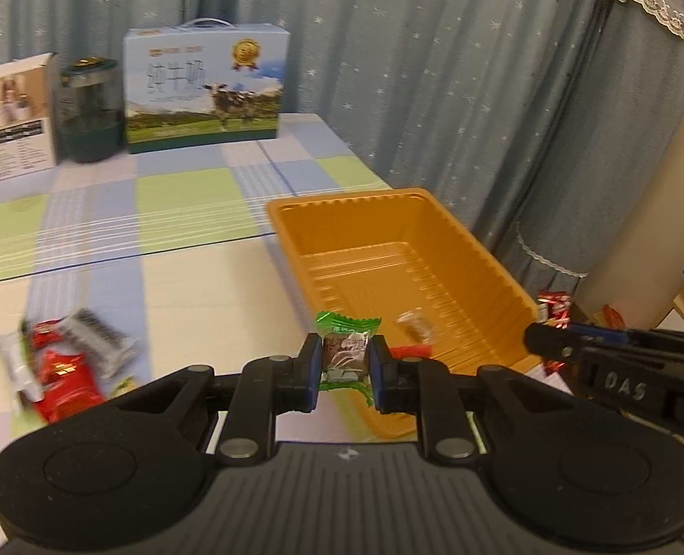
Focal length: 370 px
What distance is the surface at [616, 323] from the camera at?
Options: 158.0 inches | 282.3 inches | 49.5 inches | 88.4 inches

49.5 inches

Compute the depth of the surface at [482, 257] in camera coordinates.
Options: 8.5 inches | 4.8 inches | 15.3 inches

15.3 inches

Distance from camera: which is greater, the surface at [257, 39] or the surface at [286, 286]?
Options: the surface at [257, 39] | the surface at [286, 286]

the surface at [257, 39]

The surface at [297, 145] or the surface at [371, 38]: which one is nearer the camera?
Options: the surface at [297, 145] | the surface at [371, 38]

the surface at [297, 145]

